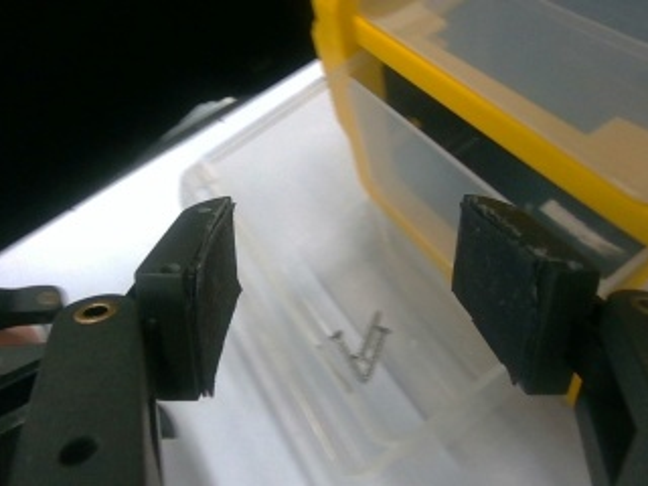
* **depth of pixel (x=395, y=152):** 17.6cm
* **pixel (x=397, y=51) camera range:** 14.8cm
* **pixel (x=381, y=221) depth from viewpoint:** 25.7cm
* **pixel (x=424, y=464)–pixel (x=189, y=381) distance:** 14.8cm
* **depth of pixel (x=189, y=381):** 7.6cm
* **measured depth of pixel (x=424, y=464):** 18.7cm
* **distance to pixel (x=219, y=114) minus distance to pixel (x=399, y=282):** 10.4cm
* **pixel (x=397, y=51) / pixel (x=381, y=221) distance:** 12.1cm
